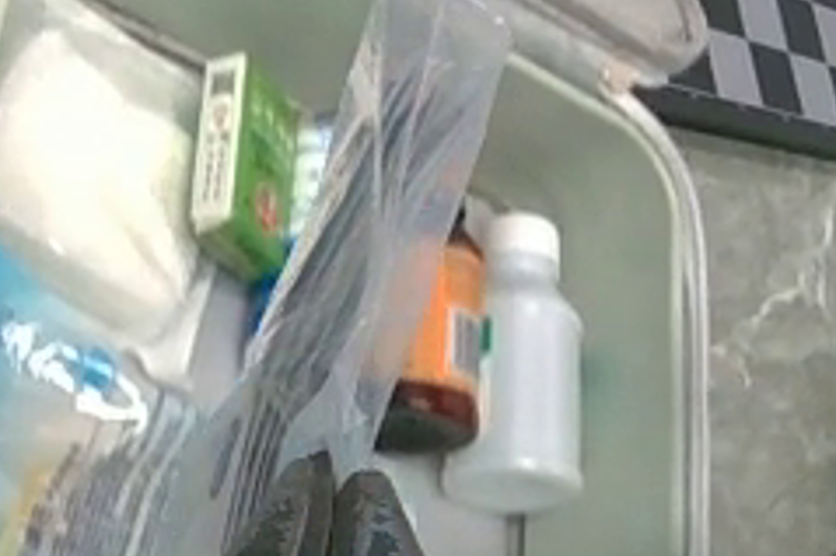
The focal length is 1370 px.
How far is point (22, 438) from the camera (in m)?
0.36
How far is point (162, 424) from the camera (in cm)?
38.7
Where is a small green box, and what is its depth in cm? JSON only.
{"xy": [250, 127], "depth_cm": 41.8}
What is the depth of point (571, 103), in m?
0.46
